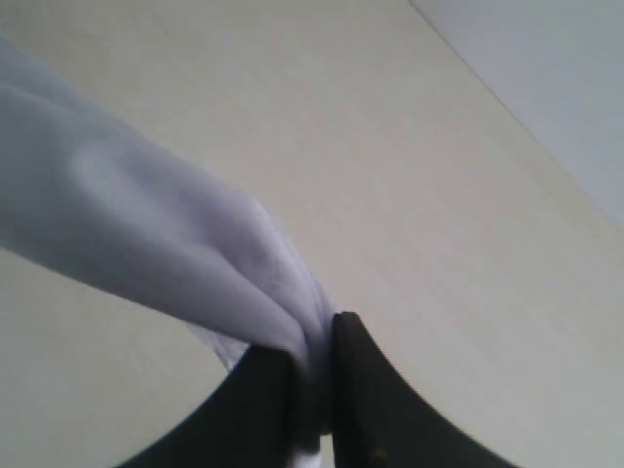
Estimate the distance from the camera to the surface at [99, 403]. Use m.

~0.408 m

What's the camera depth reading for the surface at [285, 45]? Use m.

~0.554 m

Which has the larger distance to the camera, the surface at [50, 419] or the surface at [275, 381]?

The surface at [50, 419]

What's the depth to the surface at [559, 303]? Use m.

~0.539 m

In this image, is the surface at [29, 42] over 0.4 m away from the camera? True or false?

True

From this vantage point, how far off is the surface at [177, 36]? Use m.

~0.527 m

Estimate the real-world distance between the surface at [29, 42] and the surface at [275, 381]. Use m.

~0.530 m

